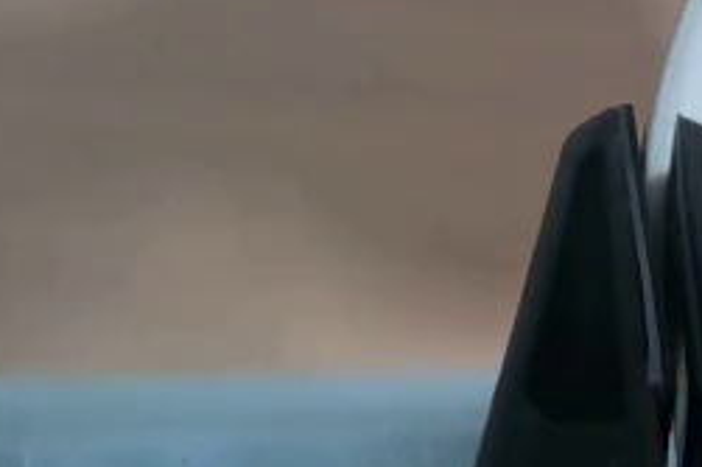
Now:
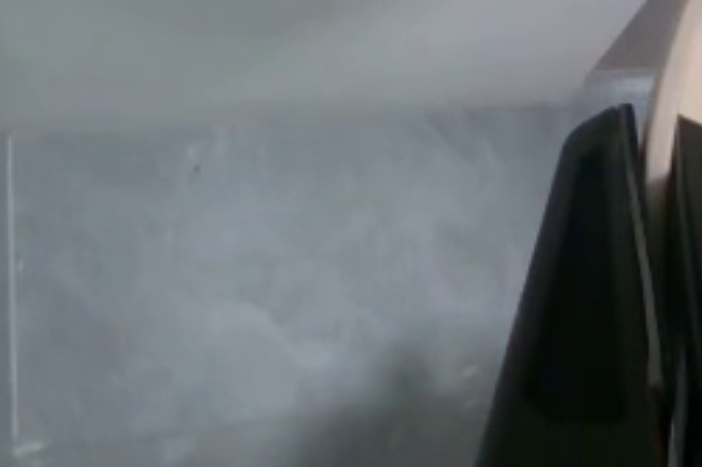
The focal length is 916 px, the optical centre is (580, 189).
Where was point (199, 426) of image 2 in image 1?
out of view
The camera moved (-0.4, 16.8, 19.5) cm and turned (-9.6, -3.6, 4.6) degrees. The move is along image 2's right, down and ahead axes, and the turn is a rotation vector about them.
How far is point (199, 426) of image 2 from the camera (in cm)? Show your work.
Same point in image 1: out of view, so can't triangulate
Depth ≈ 70.5 cm
